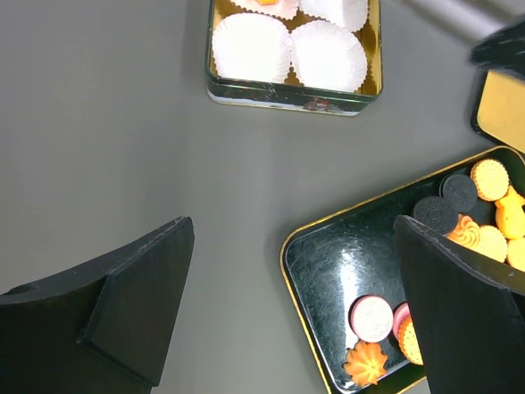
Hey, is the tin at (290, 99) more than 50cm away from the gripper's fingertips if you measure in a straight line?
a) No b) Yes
a
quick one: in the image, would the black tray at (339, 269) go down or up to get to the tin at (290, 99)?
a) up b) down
a
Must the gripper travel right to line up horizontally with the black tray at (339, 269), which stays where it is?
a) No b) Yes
b
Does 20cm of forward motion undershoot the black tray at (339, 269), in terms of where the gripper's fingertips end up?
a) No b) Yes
a
